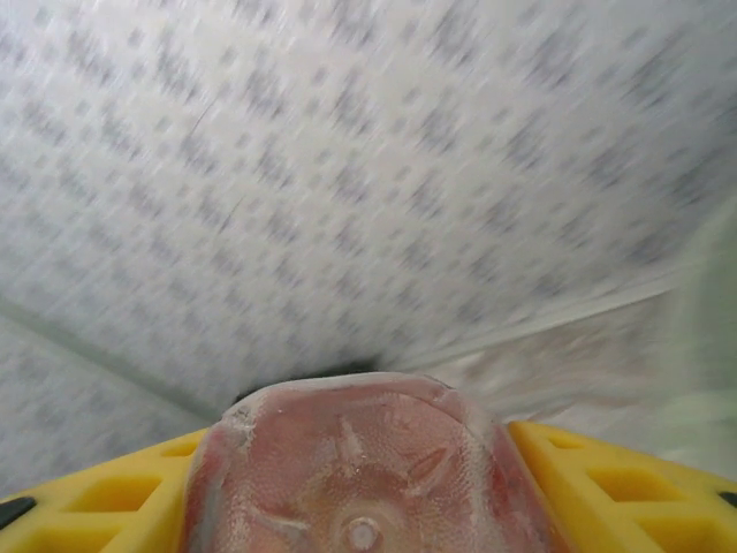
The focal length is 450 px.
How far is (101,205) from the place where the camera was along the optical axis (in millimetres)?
579

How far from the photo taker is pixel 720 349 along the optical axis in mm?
435

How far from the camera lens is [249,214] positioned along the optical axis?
21.90 inches

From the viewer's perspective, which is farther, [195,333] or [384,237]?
[195,333]

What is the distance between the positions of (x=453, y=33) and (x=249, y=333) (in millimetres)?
552

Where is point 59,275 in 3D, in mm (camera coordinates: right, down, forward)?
(-492, -2, 705)

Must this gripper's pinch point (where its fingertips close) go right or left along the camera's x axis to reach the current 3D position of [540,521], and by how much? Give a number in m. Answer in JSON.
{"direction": "right", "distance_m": 0.027}

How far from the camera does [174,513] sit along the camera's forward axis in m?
0.065

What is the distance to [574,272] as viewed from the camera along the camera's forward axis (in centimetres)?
55.3

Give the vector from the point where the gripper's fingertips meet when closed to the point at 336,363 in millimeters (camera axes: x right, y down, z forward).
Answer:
(-59, 115, 689)

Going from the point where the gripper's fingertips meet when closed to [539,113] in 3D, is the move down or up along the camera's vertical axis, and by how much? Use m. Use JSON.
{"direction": "up", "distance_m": 0.187}

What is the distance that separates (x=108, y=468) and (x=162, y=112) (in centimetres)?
47.5

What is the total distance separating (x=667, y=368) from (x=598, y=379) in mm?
68

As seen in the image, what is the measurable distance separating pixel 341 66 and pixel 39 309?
718 mm

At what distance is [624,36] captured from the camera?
0.359 meters

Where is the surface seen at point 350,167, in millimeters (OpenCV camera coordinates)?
(-21, -118, 487)

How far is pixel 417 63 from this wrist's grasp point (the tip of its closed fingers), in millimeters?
380

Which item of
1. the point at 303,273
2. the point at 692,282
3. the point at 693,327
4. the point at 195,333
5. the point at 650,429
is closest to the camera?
the point at 650,429

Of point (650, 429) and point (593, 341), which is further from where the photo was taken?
point (593, 341)

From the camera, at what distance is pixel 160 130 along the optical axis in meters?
0.483

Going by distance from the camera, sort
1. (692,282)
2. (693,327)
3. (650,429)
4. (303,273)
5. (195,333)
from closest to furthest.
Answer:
(650,429) → (693,327) → (692,282) → (303,273) → (195,333)

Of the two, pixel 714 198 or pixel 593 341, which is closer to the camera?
pixel 714 198

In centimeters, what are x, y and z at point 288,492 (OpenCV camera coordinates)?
(-1.4, 3.7, 7.7)

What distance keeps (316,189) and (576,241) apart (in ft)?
1.004

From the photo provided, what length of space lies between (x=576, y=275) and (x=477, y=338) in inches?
6.50

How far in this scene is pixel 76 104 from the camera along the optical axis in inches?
18.64

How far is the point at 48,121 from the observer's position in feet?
1.622
